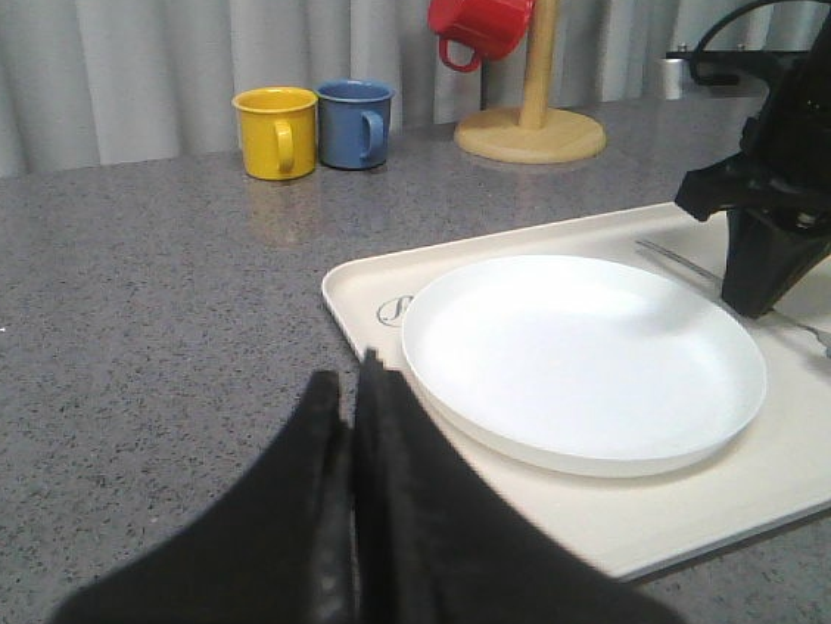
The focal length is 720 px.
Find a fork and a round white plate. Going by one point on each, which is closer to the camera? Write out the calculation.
Fork: pixel (705, 273), depth ≈ 48.4 cm
Round white plate: pixel (587, 366), depth ≈ 39.4 cm
Depths: 39.4 < 48.4
Closer: round white plate
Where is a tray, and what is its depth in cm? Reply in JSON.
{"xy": [632, 525], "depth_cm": 30.0}
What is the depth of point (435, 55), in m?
0.79
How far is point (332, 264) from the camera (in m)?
0.51
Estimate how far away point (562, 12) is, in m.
0.78
